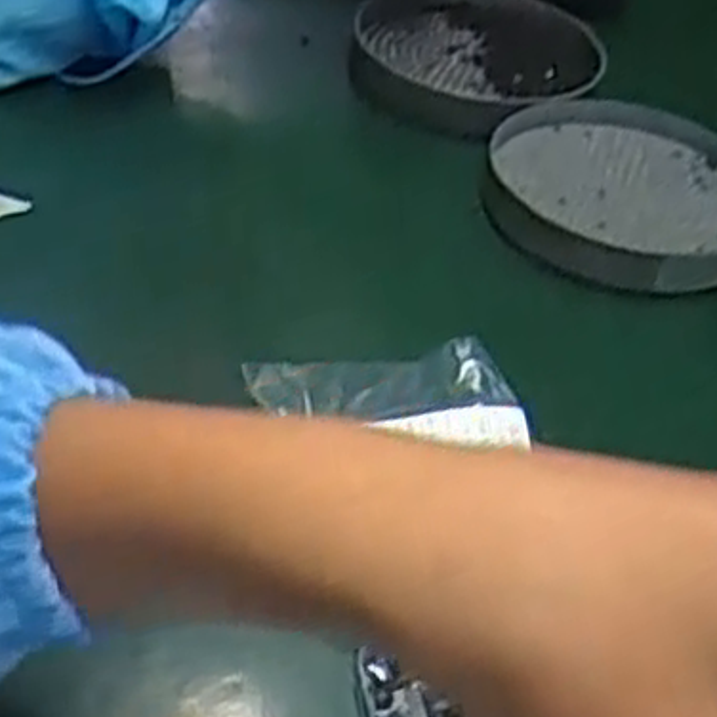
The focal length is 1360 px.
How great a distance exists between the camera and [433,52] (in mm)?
647

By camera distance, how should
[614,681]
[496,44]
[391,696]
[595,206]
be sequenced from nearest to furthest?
[614,681], [391,696], [595,206], [496,44]

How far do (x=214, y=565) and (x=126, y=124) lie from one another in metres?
0.395

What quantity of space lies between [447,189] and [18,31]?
190mm

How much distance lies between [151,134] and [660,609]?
0.439 metres

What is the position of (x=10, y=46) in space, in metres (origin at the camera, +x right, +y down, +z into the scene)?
(-0.145, -0.130, 0.575)

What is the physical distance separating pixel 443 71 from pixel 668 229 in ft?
0.467

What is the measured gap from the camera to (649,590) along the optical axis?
0.721 ft

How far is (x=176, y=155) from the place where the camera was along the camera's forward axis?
0.623 metres

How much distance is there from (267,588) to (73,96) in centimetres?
41.1

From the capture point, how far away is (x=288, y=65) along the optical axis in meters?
0.663

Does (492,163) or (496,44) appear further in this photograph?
(496,44)

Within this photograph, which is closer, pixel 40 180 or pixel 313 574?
pixel 313 574

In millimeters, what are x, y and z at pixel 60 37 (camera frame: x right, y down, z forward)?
(-126, -135, 581)

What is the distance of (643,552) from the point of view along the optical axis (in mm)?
223

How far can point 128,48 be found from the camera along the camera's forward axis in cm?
59.2

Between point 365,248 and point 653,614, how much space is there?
14.86 inches

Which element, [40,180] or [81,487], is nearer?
[81,487]

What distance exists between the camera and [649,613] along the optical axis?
21.9cm

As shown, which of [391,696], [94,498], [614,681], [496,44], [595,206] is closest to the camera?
[614,681]

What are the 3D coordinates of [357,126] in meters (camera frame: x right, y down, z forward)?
(-0.001, -0.107, 0.648)

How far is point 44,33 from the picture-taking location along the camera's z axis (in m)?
0.578

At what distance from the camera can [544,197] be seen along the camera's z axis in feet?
1.844
